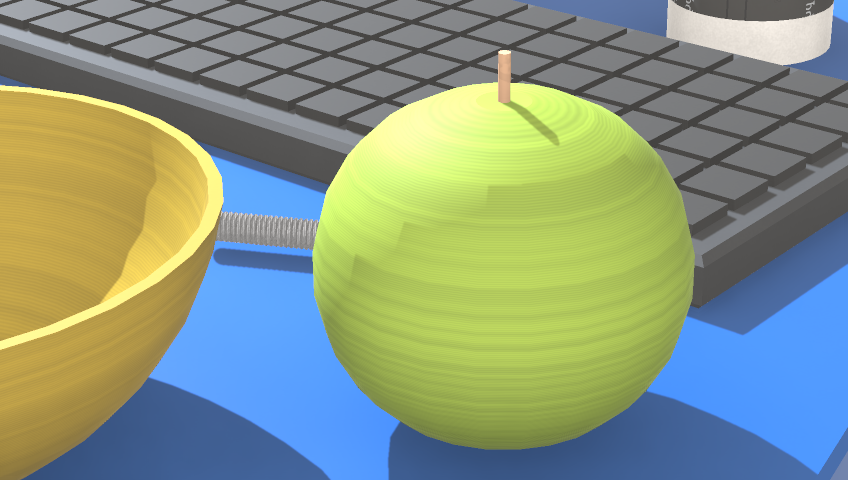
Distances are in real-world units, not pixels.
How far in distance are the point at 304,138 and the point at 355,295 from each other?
15.9 cm

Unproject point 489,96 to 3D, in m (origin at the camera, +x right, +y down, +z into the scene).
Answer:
(0.013, -0.029, 0.391)

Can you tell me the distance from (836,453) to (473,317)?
91mm

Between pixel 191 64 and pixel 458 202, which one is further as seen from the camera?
pixel 191 64

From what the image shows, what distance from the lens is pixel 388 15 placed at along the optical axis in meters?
0.61

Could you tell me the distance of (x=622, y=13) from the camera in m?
0.67

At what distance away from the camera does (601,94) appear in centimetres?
54.8

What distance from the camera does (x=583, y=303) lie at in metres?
0.37

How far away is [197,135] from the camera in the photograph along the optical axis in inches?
22.05

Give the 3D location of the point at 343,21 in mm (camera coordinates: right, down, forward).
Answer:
(-25, -68, 608)

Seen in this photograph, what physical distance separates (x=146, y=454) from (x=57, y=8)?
253 mm

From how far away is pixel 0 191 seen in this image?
0.46 meters

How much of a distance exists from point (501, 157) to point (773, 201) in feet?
0.44

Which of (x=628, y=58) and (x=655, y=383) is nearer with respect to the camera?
(x=655, y=383)

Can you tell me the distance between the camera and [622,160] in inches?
14.97

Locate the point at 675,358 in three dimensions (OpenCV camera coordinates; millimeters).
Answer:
(57, 27, 442)

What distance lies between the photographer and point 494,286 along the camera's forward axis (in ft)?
1.20

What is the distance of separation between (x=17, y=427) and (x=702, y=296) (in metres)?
0.18

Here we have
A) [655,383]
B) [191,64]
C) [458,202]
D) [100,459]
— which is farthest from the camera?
[191,64]

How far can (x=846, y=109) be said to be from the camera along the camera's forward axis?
536 mm

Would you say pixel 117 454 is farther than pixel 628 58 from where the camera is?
No

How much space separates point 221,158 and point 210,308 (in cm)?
9.4

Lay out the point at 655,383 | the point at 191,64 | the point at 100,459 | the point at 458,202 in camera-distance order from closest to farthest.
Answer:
the point at 458,202 → the point at 100,459 → the point at 655,383 → the point at 191,64
